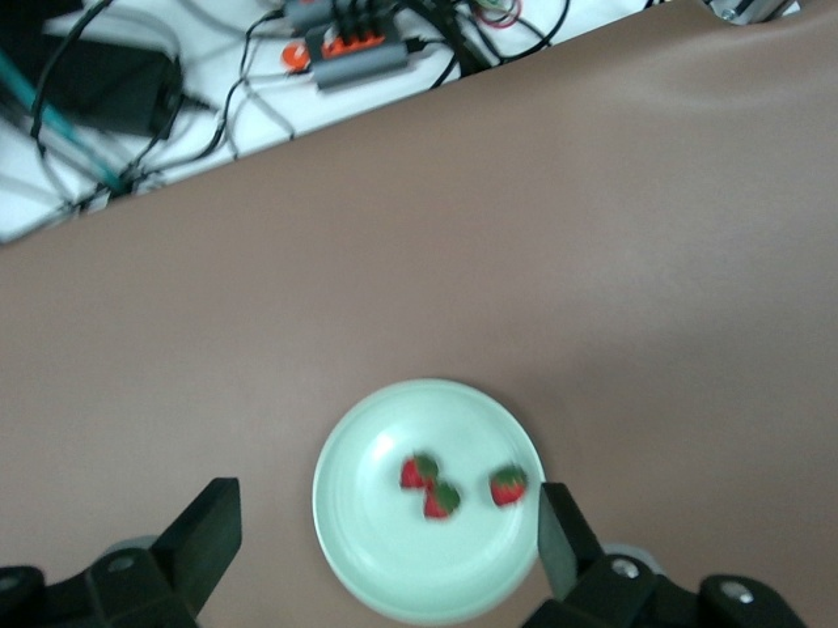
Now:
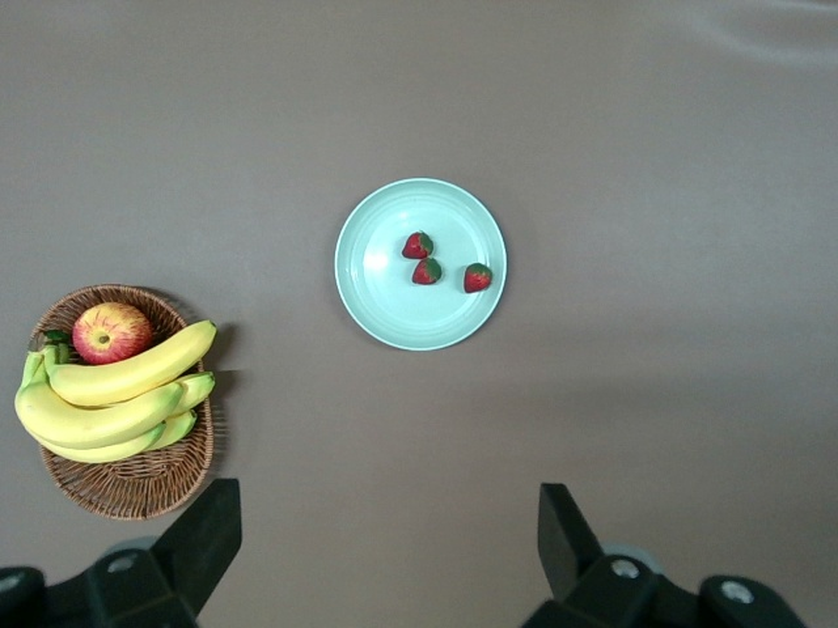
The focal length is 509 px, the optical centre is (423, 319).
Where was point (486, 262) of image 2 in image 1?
[511, 459]
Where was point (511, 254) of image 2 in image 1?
[536, 434]
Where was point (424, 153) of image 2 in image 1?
[386, 349]
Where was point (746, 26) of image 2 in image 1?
[704, 79]
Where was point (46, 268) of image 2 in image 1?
out of view
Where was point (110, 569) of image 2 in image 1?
on the gripper
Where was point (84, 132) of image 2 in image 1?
out of view
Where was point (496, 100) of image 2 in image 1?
[451, 256]
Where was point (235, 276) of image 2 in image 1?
hidden
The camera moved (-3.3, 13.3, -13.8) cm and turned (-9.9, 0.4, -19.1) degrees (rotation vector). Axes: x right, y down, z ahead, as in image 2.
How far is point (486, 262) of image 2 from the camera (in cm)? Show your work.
In image 1: (511, 459)
Lens distortion: small
With the camera's turn undone = (511, 459) rotated by (9.9, -0.4, 19.1) degrees = (470, 389)
Parallax in y = 389 - 262 = 127 px
Pixels from centre = 389 - 319 = 70 px
Depth = (focal length × move down - pixels from centre × move ahead) / parallax = (509 × 13.3 - 70 × (-13.8)) / 127 = (6769.7 - (-966)) / 127 = 7735.7 / 127 = 60.9 cm
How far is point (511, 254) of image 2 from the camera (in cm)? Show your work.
In image 1: (536, 434)
Lens distortion: small
With the camera's turn undone = (536, 434) rotated by (9.9, -0.4, 19.1) degrees = (501, 375)
Parallax in y = 375 - 254 = 121 px
Pixels from centre = 375 - 319 = 56 px
Depth = (focal length × move down - pixels from centre × move ahead) / parallax = (509 × 13.3 - 56 × (-13.8)) / 121 = (6769.7 - (-772.8)) / 121 = 7542.5 / 121 = 62.3 cm
